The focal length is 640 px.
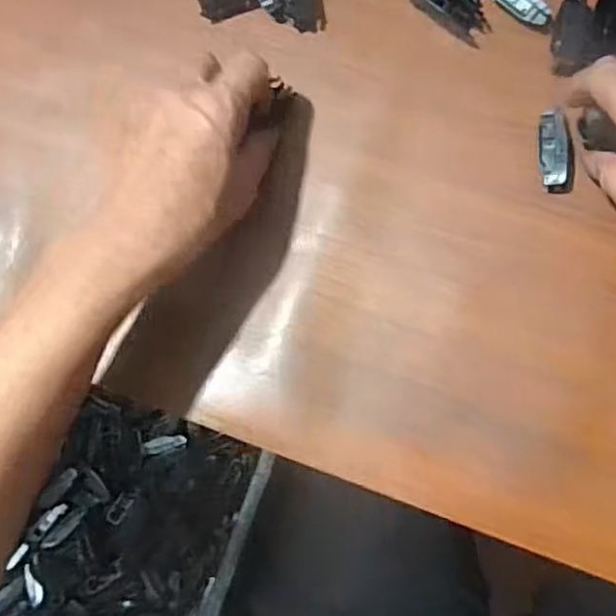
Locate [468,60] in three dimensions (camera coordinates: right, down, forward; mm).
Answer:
(99, -154, 376)

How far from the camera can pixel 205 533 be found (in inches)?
29.82

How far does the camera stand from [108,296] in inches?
11.63

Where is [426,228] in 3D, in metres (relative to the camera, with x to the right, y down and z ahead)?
(0.069, -0.046, 0.362)

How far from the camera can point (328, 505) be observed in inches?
24.27

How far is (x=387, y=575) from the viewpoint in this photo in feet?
1.906

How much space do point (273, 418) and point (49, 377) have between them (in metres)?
0.122

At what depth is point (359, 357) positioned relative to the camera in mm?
368

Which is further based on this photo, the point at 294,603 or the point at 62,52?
the point at 294,603

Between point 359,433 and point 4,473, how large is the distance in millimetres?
169

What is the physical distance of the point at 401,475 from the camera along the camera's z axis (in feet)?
1.167

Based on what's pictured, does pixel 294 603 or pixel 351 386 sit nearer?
pixel 351 386

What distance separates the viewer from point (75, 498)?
771mm

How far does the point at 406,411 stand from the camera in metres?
0.360

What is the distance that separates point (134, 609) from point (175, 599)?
4.6 cm

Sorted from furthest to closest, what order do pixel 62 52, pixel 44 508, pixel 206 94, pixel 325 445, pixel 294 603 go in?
pixel 44 508 → pixel 294 603 → pixel 62 52 → pixel 325 445 → pixel 206 94

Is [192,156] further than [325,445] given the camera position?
No

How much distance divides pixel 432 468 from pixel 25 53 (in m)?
0.355

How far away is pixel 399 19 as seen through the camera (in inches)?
15.21

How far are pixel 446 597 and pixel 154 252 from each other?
41.2cm

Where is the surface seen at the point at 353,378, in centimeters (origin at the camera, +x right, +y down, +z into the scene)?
(2.7, 3.9, 36.7)

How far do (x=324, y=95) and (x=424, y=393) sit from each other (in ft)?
0.621

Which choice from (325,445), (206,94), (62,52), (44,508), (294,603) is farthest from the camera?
(44,508)
